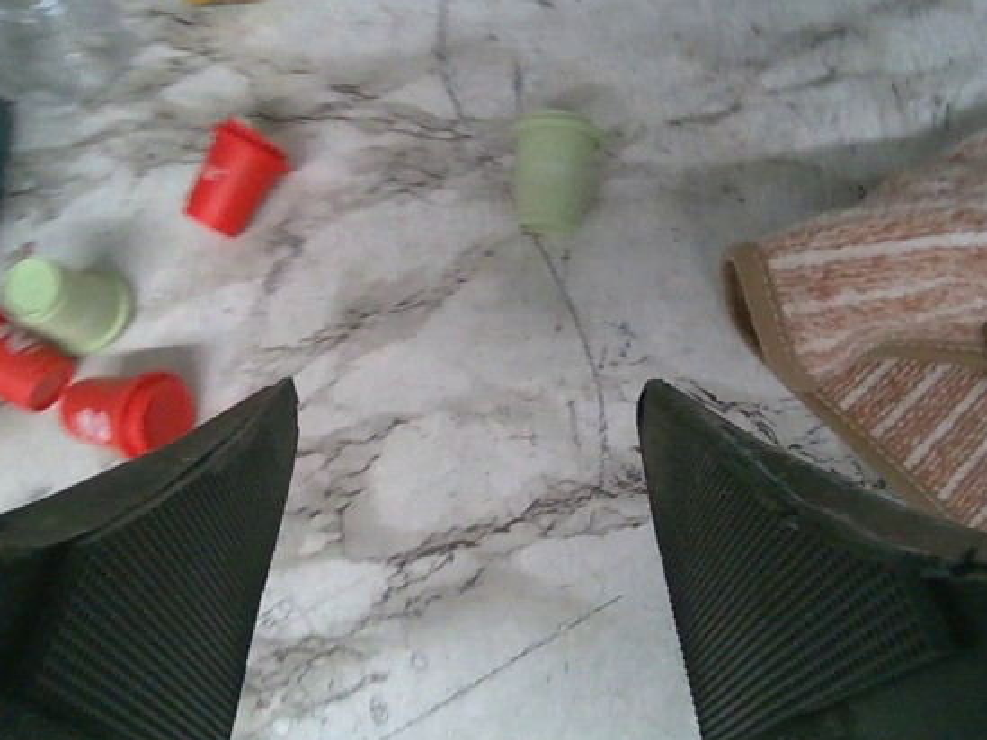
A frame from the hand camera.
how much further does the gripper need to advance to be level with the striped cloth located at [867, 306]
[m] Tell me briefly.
Looks like 0.052 meters.

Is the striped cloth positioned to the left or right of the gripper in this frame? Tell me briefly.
Confirmed: right.

